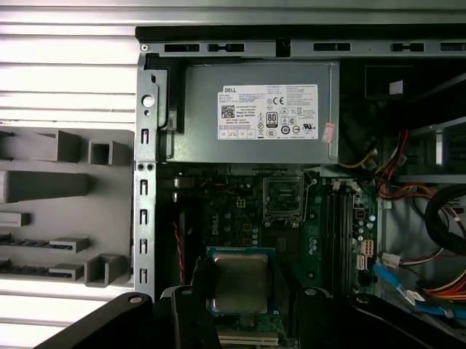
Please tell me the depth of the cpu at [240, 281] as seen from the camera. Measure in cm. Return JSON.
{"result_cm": 15.4}
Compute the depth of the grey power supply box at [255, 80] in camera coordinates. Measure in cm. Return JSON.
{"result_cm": 22.4}
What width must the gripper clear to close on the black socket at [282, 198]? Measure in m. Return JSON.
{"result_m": 0.049}
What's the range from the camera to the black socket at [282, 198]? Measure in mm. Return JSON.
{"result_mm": 363}
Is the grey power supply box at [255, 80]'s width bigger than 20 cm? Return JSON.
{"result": false}
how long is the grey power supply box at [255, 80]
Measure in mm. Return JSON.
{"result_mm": 119}
